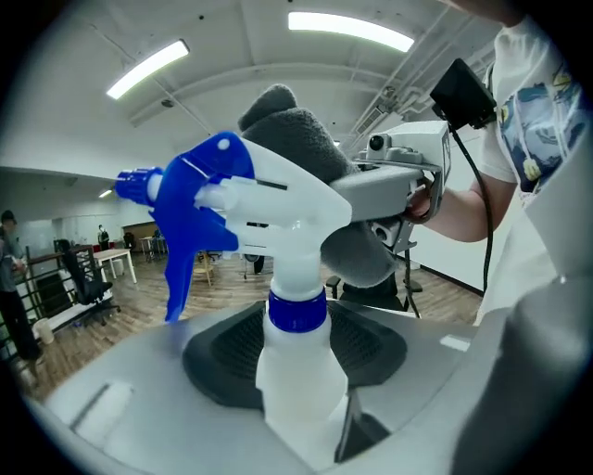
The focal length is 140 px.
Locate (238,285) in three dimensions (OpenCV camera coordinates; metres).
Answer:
(-0.964, 0.857, 2.198)

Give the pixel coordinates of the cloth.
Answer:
(297, 134)

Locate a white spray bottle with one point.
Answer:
(277, 213)

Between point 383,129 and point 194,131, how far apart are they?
410.2 cm

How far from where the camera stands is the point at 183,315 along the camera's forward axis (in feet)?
4.286

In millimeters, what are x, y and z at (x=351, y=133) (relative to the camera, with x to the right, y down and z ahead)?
(1285, -2329, 2647)

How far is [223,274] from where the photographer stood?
264.9 cm

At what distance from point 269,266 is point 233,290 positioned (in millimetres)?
1149

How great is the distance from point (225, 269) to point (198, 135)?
330.7 cm

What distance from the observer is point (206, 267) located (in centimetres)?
214.3

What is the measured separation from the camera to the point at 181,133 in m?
2.257

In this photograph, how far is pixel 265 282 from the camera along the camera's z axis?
90.55 inches

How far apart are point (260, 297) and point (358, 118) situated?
4070 millimetres

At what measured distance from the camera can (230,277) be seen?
248.4 cm

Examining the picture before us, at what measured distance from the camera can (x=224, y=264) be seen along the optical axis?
10.563 feet

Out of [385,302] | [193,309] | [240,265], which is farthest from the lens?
[240,265]

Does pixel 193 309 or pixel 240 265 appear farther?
pixel 240 265

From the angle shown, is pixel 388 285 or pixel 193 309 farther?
pixel 193 309

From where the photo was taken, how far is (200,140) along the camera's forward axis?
275.4cm
